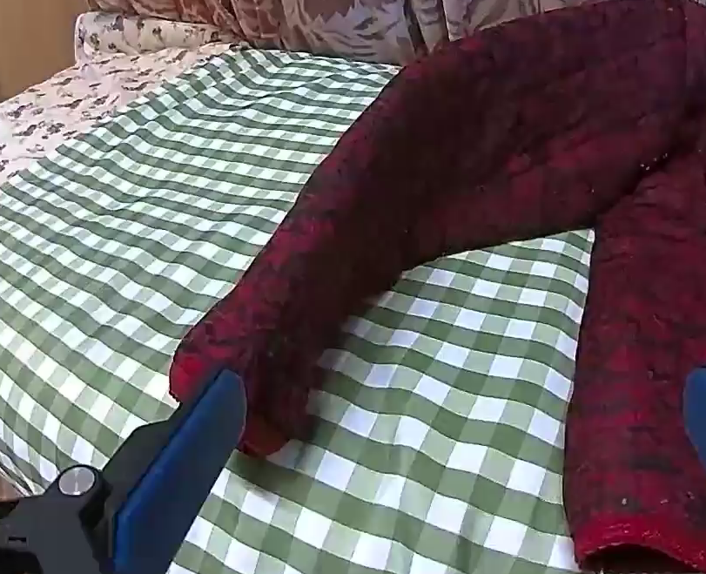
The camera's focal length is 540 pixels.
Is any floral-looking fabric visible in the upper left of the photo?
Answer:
Yes, there is pale fabric with a small floral-looking print there.
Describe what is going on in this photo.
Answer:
A dark red patterned garment, with two long tube-like parts that could be legs or sleeves, lies across a checked cloth spread over a bed or similar surface. Patterned fabrics can be seen behind it. The blue-padded fingers of a gripper reach in from the lower left and the right edge.
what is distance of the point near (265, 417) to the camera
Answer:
Maybe 21.2 cm.
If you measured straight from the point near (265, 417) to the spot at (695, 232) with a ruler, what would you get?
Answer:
It comes to 29.3 cm.
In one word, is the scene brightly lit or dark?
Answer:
Bright
